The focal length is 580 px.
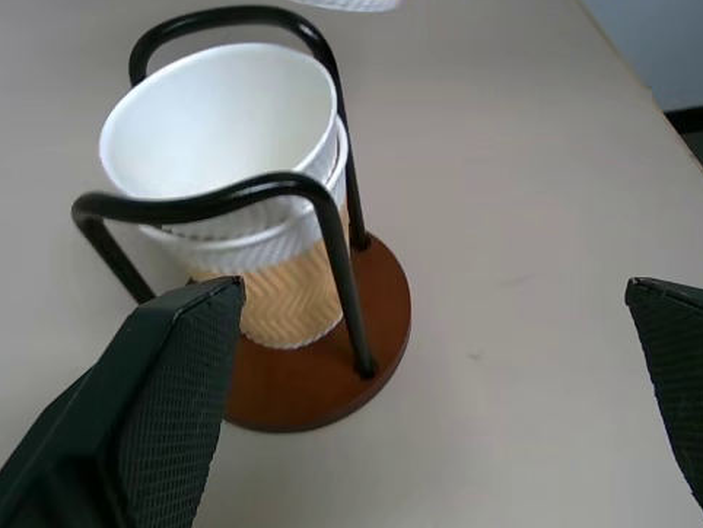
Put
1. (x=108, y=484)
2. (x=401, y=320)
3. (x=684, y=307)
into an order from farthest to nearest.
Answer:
(x=401, y=320), (x=684, y=307), (x=108, y=484)

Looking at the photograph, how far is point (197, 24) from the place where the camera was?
0.184 metres

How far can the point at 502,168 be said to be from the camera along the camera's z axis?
0.289m

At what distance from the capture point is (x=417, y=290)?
9.98 inches

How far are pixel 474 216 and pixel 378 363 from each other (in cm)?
9.1

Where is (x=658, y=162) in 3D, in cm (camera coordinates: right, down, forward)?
(15.3, -5.1, 27.8)

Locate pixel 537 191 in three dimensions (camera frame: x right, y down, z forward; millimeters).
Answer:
(91, -35, 277)

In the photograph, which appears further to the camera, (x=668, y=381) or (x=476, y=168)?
(x=476, y=168)

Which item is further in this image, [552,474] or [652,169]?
[652,169]

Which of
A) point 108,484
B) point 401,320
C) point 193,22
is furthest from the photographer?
point 401,320

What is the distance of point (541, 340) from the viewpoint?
0.761 ft

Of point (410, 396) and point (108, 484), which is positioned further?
point (410, 396)

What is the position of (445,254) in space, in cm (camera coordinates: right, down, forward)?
(4.3, -0.4, 26.3)

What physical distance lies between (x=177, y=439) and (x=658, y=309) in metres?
0.076

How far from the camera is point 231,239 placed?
0.160 meters

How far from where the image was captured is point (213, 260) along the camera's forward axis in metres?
0.168

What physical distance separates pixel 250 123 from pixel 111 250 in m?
0.074

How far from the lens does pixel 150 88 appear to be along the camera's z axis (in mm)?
187

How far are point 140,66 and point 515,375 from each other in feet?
0.576

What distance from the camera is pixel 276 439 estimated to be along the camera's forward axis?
224 millimetres

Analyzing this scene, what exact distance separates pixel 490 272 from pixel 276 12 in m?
0.140

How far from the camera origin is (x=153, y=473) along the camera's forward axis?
69mm

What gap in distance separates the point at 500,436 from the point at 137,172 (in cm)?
15.8
